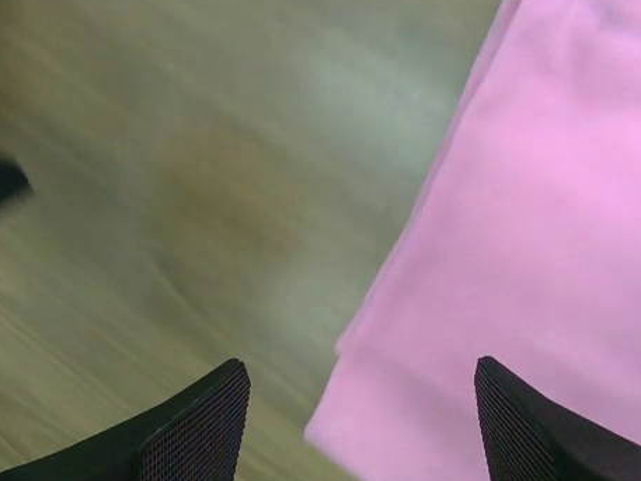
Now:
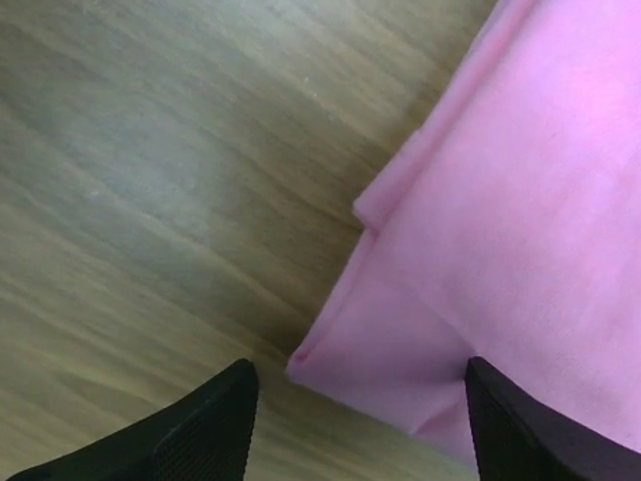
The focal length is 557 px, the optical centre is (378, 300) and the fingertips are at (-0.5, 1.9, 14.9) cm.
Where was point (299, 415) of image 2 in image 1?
[317, 471]
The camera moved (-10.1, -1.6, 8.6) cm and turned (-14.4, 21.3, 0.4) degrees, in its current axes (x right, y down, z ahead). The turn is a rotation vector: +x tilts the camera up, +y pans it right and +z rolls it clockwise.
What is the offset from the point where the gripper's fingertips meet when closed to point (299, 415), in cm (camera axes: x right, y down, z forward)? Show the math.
Same point in image 1: (317, 471)
Lens distortion: small
Without the rotation = (317, 471) rotated by (14.4, -21.3, -0.4) degrees = (96, 337)
Disparity in x = 96 - 299 = -203 px
Pixels from centre = 96 - 378 = -282 px
Depth = (focal length * move right - pixels from centre * move ahead) / disparity = (557 * (-10.1) - (-282) * 8.6) / (-203) = (-5625.7 - (-2425.2)) / (-203) = -3200.5 / (-203) = 15.8 cm
Right of the camera = (x - centre x) * depth / focal length = (299 - 378) * 15.8 / 557 = -2.2 cm
Down from the camera = (y - centre y) * depth / focal length = (415 - 300) * 15.8 / 557 = 3.3 cm
Offset = (right, down, depth) - fingertips = (-2.2, 3.3, 15.8) - (-0.5, 1.9, 14.9) = (-1.7, 1.4, 0.9) cm
Would closing now pinch that exact spot? maybe
